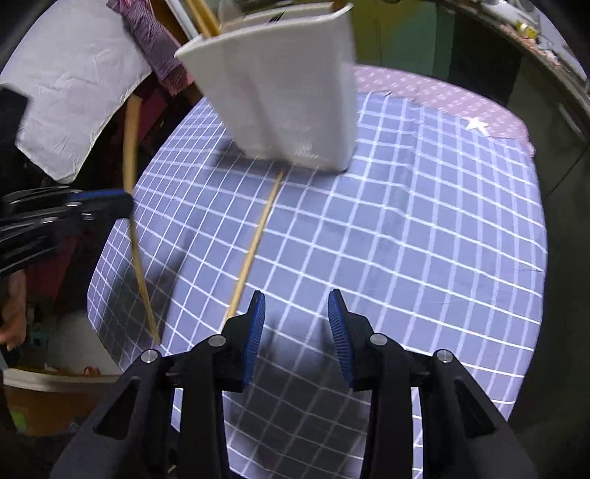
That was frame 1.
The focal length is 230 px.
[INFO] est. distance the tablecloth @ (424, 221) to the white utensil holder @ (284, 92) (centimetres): 16.2
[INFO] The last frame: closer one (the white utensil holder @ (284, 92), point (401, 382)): point (401, 382)
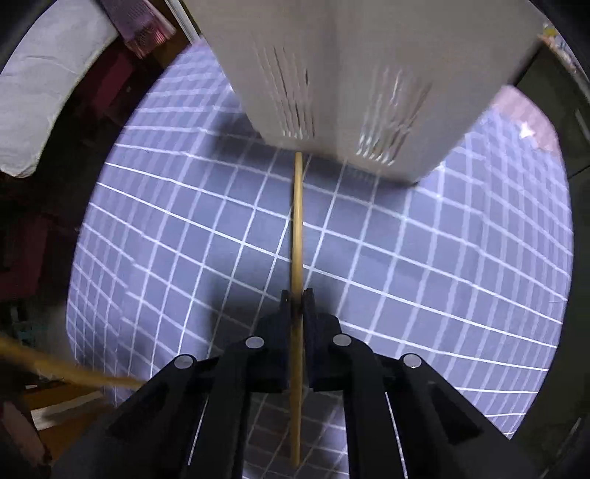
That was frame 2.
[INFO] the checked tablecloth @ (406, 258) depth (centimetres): 14.1
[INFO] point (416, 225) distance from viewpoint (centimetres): 14.3
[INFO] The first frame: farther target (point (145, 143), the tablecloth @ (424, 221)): point (145, 143)
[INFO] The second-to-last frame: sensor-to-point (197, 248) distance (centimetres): 23.3
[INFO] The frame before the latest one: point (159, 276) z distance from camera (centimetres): 23.5
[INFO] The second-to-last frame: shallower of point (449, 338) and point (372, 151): point (449, 338)
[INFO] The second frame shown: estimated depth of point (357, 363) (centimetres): 6.7
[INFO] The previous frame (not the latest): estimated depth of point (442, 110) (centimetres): 22.1
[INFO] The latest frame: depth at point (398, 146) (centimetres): 11.2
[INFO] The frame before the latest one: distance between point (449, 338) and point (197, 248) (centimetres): 26.1
